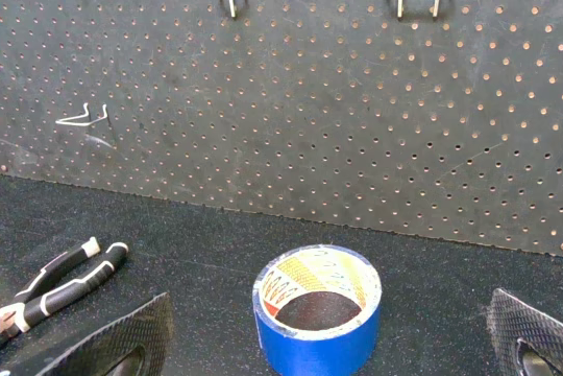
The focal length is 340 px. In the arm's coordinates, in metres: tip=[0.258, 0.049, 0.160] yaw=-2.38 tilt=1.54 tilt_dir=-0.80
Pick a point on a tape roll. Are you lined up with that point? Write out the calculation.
Tape roll: at (316, 309)
Spot straight below the gripper: below the image
Offset right in the image ≈ -0.016 m
Offset up in the image ≈ 0.127 m
Image right, in the arm's axes = (cos(yaw), sin(yaw)) = (cos(-2.38), sin(-2.38)) = (-0.724, -0.690)
Image up, in the arm's axes = (-sin(yaw), cos(yaw)) = (0.690, -0.724)
Move = offset right · image right + offset up · image up = -0.016 · (-0.724, -0.690) + 0.127 · (0.690, -0.724) = (0.099, -0.081) m
Target = tip + move = (0.258, 0.049) + (0.099, -0.081) = (0.357, -0.032) m
Distance to move = √(0.099² + (-0.081)²) = 0.128 m
Lined up (within 0.02 m)? 0.128 ≥ 0.02, so no
